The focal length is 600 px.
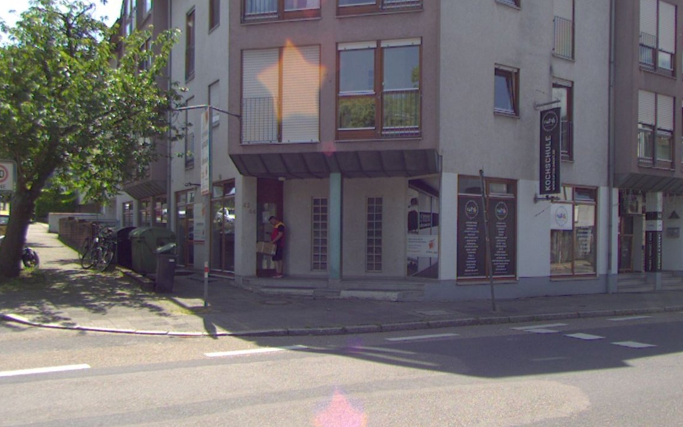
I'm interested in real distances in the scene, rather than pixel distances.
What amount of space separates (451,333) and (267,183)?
27.4 ft

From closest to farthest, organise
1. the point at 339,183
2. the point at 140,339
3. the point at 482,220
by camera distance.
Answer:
1. the point at 140,339
2. the point at 482,220
3. the point at 339,183

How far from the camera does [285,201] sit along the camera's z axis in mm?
16433

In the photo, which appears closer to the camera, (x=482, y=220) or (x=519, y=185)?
(x=482, y=220)

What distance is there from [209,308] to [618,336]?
732cm

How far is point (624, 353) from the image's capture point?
26.0 ft

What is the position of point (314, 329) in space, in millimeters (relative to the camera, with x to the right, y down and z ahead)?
(-459, 1915, 10123)

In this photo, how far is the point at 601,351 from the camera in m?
8.00

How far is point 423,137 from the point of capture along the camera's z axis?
13507 millimetres

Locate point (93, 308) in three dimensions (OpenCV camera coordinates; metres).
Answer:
(-4.68, 1.73, 11.15)

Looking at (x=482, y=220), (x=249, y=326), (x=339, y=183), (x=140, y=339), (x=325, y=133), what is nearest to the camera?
(x=140, y=339)

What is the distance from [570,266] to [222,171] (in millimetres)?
10364

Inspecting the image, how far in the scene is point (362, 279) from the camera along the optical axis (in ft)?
47.7

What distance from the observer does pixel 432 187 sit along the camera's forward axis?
1478 centimetres

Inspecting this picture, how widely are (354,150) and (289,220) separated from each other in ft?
10.9

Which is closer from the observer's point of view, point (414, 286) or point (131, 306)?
point (131, 306)

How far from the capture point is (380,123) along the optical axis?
45.3 ft

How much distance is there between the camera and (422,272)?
589 inches

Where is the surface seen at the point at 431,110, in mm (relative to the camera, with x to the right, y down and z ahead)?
(2009, -2212, 13519)

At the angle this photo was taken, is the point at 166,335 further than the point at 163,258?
No

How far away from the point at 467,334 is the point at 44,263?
503 inches

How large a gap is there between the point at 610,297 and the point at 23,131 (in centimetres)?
1521

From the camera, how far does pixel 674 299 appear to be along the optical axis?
15338mm
